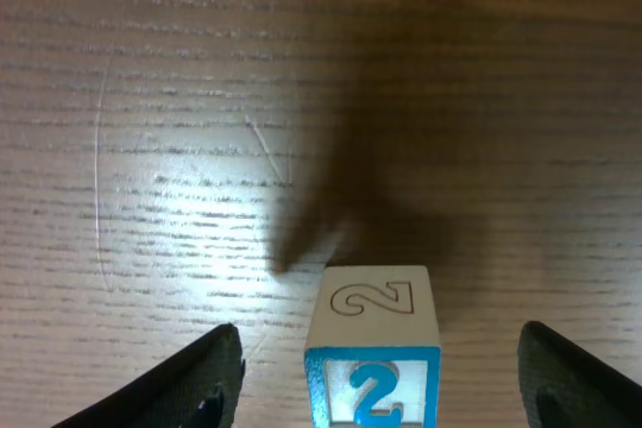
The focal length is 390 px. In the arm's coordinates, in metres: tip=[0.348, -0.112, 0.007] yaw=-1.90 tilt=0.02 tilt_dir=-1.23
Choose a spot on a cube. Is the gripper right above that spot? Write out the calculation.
Cube: pixel (373, 346)
Where the gripper would land: (373, 353)
Gap right in the image ≈ 0.000 m
Gap up in the image ≈ 0.012 m
Image right, in the arm's axes = (cos(yaw), sin(yaw)) = (cos(-1.90), sin(-1.90)) = (-0.323, -0.946)
Image up, in the arm's axes = (-sin(yaw), cos(yaw)) = (0.946, -0.323)
Move = gap right * image right + gap up * image up = 0.000 * (-0.323, -0.946) + 0.012 * (0.946, -0.323) = (0.011, -0.004) m
New position = tip + move = (0.348, -0.112) + (0.011, -0.004) = (0.359, -0.116) m
Distance to move = sqrt(0.011^2 + (-0.004)^2) = 0.012 m
Lined up (within 0.02 m)? 0.012 < 0.02, so yes
